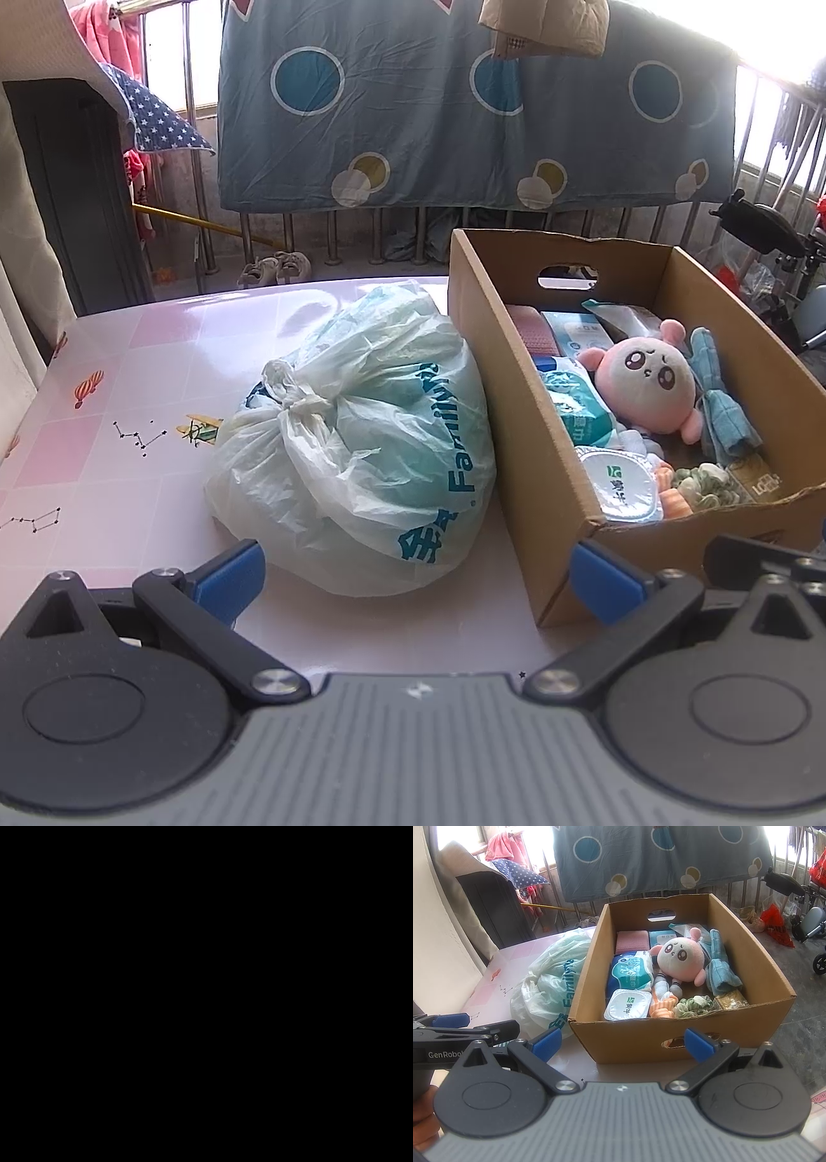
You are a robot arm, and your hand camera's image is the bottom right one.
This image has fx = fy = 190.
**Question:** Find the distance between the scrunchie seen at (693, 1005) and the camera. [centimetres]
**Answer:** around 29.6 centimeters

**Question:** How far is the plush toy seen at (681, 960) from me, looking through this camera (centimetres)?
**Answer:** around 34.8 centimeters

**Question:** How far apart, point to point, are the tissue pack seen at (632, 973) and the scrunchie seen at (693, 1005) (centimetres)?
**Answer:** around 12.7 centimeters

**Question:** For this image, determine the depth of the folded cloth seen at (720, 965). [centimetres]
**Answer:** around 32.0 centimeters

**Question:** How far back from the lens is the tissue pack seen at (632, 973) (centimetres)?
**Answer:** around 36.2 centimeters

